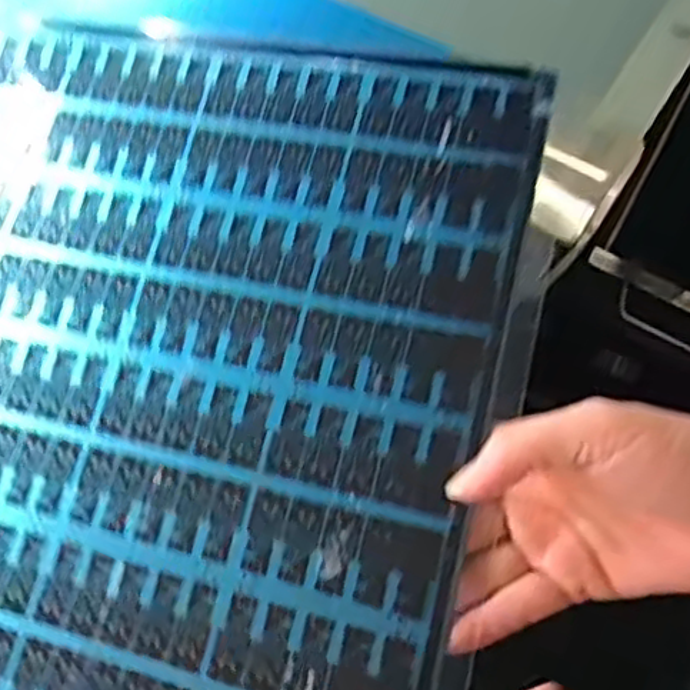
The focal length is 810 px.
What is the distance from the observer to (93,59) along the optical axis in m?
0.46

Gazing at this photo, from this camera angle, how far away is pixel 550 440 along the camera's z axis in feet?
1.05

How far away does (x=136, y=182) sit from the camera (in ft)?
1.38

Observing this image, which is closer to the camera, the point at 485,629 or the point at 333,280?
the point at 485,629

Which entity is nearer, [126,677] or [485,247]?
[126,677]

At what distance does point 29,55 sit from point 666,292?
0.57 meters

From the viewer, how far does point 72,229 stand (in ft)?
1.35

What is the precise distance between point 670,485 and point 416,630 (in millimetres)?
108

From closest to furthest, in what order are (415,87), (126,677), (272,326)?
(126,677) → (272,326) → (415,87)

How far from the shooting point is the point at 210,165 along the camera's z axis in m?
0.42

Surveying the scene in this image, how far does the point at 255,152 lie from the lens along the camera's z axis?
431 mm

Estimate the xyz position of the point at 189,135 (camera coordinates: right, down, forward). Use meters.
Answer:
(-0.084, -0.112, 0.433)

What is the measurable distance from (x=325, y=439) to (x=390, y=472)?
32 millimetres

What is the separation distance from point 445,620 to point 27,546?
0.605ft

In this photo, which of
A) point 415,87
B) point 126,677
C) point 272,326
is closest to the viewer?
point 126,677

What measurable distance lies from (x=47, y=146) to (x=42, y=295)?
0.09 metres

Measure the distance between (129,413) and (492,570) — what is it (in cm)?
17.3

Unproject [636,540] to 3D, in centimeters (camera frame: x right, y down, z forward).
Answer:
(10.9, 7.7, 33.8)

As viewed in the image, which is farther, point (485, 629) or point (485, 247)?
point (485, 247)

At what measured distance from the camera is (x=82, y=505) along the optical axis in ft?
1.15

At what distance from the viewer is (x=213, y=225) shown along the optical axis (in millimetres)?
411

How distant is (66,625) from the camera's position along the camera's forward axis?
0.33 meters

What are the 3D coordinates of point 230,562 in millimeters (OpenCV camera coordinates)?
(-49, 94, 340)
